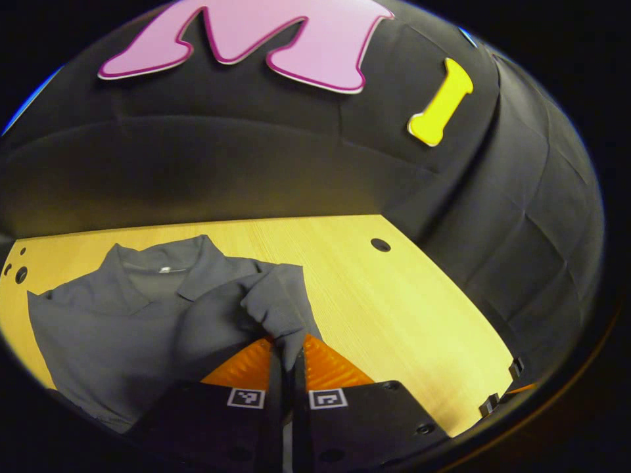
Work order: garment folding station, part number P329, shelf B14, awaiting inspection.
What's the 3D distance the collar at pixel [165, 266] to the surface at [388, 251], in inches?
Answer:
18.4
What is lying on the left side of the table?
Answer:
It is a dark grey collared garment, like a shirt.
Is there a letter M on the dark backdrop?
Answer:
Yes, there is.
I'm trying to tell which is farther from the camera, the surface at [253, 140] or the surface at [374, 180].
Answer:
surface at [374, 180]
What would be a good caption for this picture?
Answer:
Robot gripper handling a dark shirt
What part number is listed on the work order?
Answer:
The part number listed is P329.
